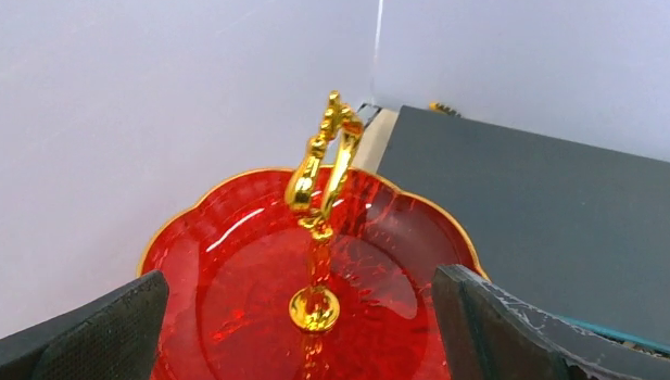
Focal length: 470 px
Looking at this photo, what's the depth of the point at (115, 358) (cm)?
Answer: About 10.8 centimeters.
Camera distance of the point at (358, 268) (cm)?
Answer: About 22.4 centimeters.
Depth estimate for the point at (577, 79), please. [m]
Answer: About 0.616 meters.
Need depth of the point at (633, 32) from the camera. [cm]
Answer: About 55.2 centimeters.
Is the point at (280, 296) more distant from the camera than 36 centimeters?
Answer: No.
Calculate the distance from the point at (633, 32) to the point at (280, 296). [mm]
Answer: About 562 millimeters.
